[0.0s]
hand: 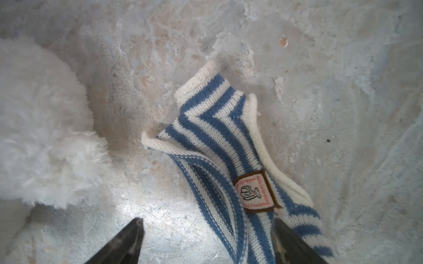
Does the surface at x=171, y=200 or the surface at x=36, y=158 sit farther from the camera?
The surface at x=171, y=200.
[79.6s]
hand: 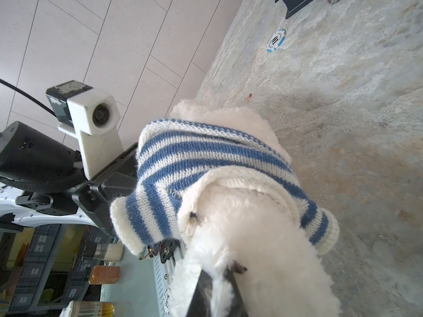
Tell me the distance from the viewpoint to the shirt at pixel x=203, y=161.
11.6 cm.
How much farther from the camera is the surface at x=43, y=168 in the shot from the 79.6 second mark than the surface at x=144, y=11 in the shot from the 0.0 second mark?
5.1 cm.
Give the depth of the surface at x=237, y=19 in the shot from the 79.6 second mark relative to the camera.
54.2 cm.
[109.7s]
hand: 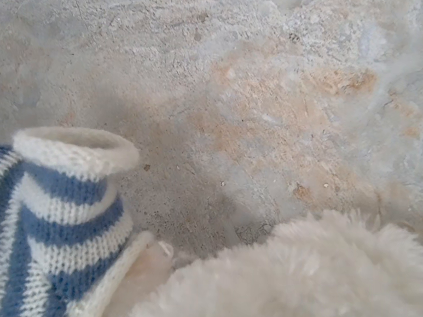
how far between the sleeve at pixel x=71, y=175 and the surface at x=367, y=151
13.4 cm.
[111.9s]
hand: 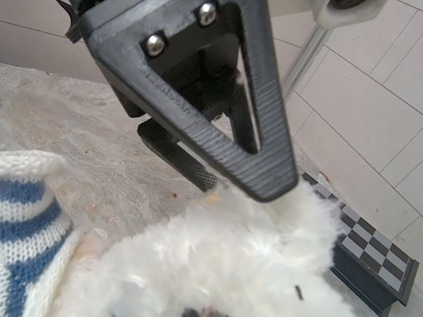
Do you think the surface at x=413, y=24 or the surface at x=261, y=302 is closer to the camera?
The surface at x=261, y=302.
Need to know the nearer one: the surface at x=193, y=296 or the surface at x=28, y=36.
The surface at x=193, y=296.
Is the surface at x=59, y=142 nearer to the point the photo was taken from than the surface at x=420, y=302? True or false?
True.
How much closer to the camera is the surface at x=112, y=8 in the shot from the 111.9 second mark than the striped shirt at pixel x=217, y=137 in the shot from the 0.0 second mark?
2.8 cm.
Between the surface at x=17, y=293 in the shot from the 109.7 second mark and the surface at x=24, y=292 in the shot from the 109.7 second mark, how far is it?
0.2 cm.
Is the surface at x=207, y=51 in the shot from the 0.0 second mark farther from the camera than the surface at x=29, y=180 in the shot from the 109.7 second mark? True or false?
True.
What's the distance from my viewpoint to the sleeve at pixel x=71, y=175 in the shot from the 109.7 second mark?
11.8 cm.
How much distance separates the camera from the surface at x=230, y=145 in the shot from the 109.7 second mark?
20.1 cm.
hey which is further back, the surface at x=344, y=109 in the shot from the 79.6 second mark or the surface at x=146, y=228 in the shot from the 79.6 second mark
The surface at x=344, y=109 in the shot from the 79.6 second mark.
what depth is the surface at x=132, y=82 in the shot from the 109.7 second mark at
23.4 cm.
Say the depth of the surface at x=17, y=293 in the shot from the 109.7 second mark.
11.4 cm.
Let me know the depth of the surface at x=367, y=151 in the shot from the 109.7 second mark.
17.7 cm.
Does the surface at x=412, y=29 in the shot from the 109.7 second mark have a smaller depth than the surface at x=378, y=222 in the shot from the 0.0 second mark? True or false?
False.
